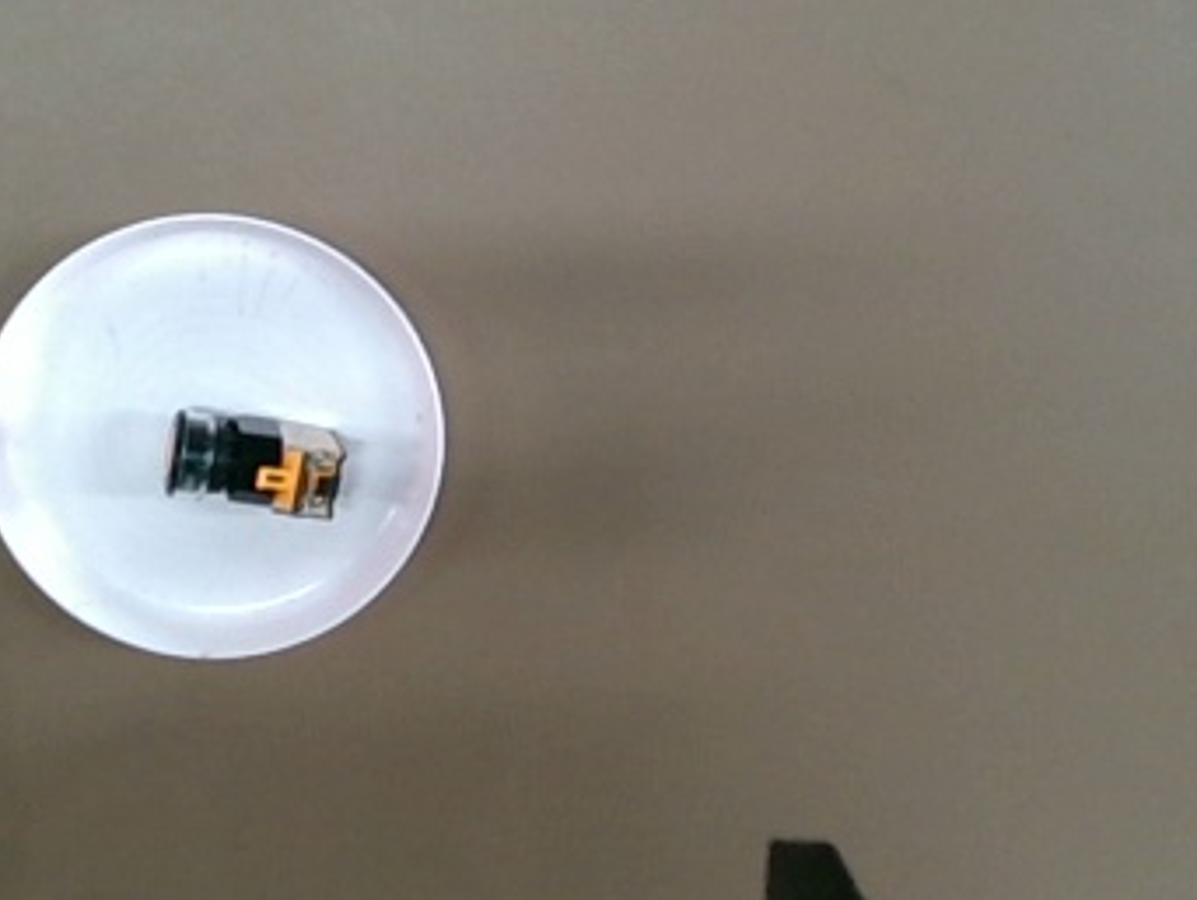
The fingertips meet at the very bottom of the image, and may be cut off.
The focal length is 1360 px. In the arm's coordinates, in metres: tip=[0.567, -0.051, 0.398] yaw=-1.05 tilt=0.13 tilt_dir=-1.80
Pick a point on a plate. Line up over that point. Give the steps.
Plate: at (99, 551)
Going straight down, the gripper lands at: (339, 332)
Offset right in the image ≈ -0.102 m
Offset up in the image ≈ -0.090 m
Image right, in the arm's axes = (cos(yaw), sin(yaw)) = (cos(-1.05), sin(-1.05)) = (0.498, -0.867)
Image up, in the arm's axes = (-sin(yaw), cos(yaw)) = (0.867, 0.498)
Move = offset right × image right + offset up × image up = -0.102 × (0.498, -0.867) + (-0.090) × (0.867, 0.498) = (-0.129, 0.044) m
New position = tip + move = (0.567, -0.051) + (-0.129, 0.044) = (0.438, -0.007) m
Distance to move = √((-0.129)² + 0.044²) = 0.136 m
Lined up before moving (within 0.02 m)? 0.136 ≥ 0.02, so no
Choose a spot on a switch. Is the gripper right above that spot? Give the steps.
Switch: at (257, 464)
Going straight down, the gripper lands at: (339, 332)
Offset right in the image ≈ -0.034 m
Offset up in the image ≈ -0.045 m
Image right, in the arm's axes = (cos(yaw), sin(yaw)) = (cos(-1.05), sin(-1.05)) = (0.498, -0.867)
Image up, in the arm's axes = (-sin(yaw), cos(yaw)) = (0.867, 0.498)
Move = offset right × image right + offset up × image up = -0.034 × (0.498, -0.867) + (-0.045) × (0.867, 0.498) = (-0.056, 0.007) m
New position = tip + move = (0.567, -0.051) + (-0.056, 0.007) = (0.511, -0.044) m
Distance to move = √((-0.056)² + 0.007²) = 0.056 m
Lined up (within 0.02 m)? 0.056 ≥ 0.02, so no
